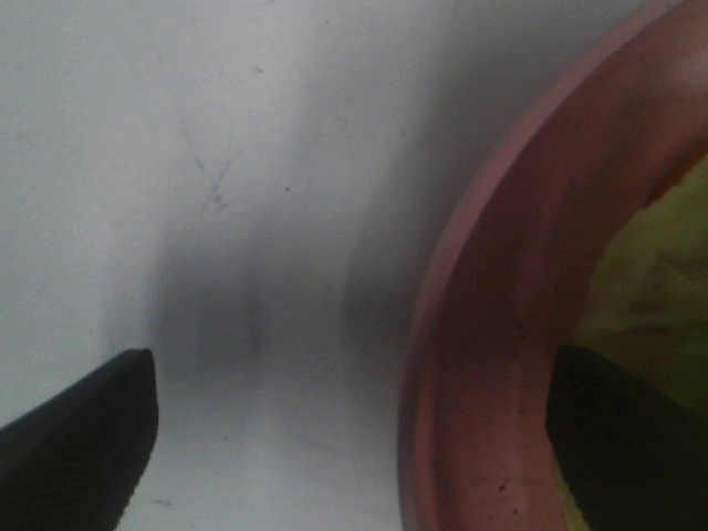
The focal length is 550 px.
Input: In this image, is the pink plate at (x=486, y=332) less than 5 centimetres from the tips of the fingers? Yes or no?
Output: Yes
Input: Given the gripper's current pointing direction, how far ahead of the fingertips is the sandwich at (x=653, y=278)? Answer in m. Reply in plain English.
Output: Along where the gripper points, the separation between its tips and the sandwich at (x=653, y=278) is 0.006 metres.
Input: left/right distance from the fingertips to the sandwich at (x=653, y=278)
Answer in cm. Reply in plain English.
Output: The sideways correction needed to align the end effector with the sandwich at (x=653, y=278) is 6.4 centimetres right.
